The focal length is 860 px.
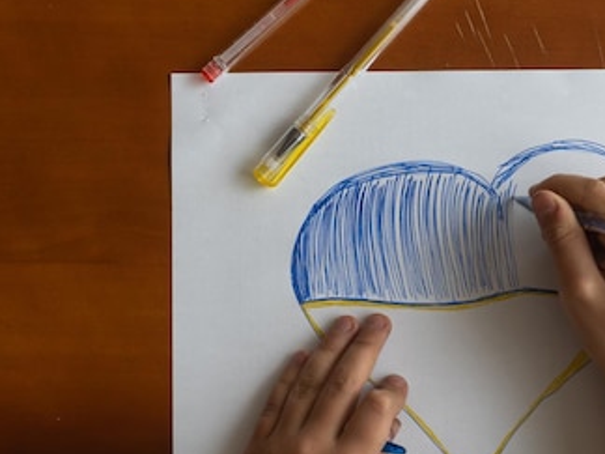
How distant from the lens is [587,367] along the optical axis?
0.52 metres

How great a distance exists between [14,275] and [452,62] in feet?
0.99

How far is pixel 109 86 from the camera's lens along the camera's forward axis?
1.78ft

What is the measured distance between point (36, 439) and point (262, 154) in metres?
0.22

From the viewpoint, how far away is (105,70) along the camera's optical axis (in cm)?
54

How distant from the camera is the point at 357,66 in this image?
20.8 inches

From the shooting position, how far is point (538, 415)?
1.71 feet

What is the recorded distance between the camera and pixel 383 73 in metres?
0.53

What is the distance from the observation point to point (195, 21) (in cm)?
54

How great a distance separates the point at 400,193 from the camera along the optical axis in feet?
1.74

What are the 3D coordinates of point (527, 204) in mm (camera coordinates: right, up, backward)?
(140, 14, -528)

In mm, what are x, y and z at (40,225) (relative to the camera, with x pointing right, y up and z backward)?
(-161, 1, -543)

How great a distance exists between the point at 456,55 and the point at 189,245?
0.20 m

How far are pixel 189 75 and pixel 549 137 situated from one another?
229 mm

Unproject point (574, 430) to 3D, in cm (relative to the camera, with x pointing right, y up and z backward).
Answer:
(17, -12, -52)

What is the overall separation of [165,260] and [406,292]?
5.9 inches

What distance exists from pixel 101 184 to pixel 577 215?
0.29 m

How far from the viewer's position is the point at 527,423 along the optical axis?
522 millimetres
